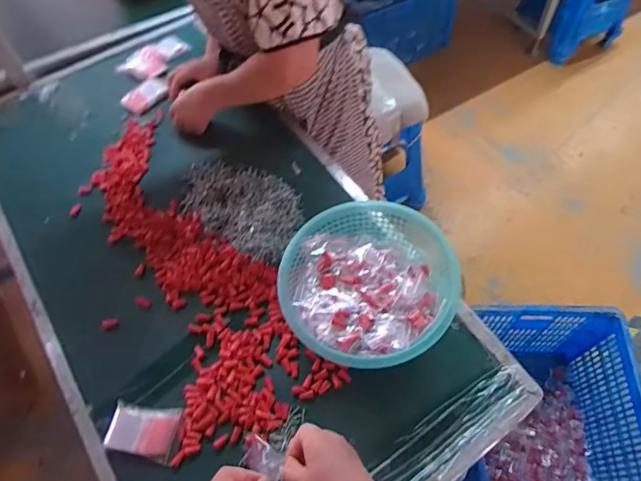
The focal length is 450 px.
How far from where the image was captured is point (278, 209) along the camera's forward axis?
88.1cm

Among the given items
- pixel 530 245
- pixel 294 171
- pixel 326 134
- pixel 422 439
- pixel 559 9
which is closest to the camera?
pixel 422 439

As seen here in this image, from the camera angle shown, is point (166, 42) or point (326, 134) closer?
point (326, 134)

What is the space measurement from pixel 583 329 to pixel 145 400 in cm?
117.7

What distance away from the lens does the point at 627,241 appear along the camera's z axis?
1580mm

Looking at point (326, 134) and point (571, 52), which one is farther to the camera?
point (571, 52)

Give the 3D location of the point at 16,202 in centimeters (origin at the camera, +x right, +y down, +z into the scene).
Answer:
(-59.2, -7.2, 96.0)

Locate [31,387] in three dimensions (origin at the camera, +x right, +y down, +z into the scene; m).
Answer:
(-0.897, 0.464, 1.503)

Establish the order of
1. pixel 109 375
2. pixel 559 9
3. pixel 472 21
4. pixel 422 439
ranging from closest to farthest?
pixel 422 439
pixel 109 375
pixel 559 9
pixel 472 21

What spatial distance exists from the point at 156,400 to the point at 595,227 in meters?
1.587

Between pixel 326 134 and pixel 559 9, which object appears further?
pixel 559 9

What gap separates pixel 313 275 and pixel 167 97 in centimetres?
58.0

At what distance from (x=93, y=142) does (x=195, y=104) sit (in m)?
0.286

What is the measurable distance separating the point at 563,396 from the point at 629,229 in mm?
709

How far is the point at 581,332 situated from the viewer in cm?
126.7

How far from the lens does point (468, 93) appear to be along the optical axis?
8.569 ft

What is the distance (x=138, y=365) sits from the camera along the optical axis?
75.7cm

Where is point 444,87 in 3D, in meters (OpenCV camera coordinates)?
(0.760, -0.931, 2.713)

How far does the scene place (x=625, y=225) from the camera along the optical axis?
1592 millimetres

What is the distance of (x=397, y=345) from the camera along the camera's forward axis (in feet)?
2.137

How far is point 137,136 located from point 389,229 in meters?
0.583

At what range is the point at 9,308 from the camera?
1401 millimetres

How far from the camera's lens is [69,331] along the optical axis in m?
0.810
